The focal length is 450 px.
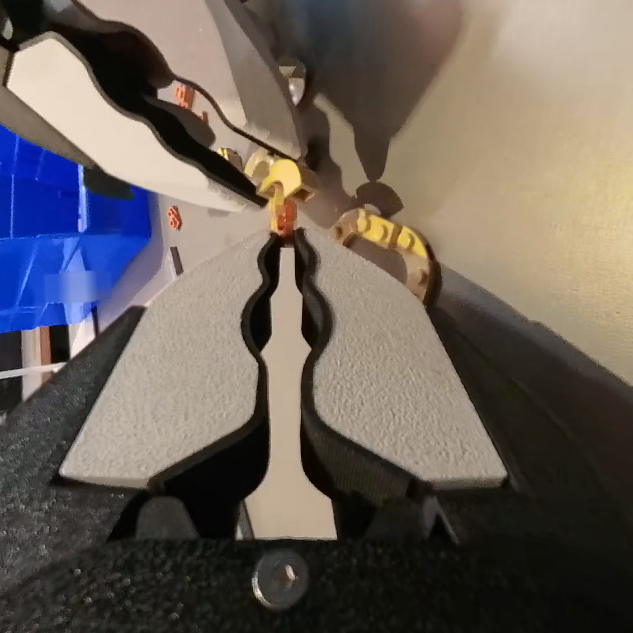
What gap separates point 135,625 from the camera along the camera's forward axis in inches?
1.88

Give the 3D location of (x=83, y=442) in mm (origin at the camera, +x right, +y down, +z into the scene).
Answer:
(-35, 18, 68)

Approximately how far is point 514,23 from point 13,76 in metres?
0.150

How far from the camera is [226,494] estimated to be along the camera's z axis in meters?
0.075

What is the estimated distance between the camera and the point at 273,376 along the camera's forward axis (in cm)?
20.3

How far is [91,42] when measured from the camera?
0.132 metres

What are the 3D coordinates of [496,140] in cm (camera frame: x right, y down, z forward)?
(4.5, -4.5, 11.4)

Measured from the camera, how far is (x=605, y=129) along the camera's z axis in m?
0.095

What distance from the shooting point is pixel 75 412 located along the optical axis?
0.234 feet

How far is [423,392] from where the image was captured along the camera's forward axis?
79 mm

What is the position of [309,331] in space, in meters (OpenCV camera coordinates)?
(-0.002, 0.003, 0.108)

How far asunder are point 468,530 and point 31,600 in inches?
2.00

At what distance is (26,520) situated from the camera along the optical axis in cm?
5.8

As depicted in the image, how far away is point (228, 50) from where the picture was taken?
0.374 ft
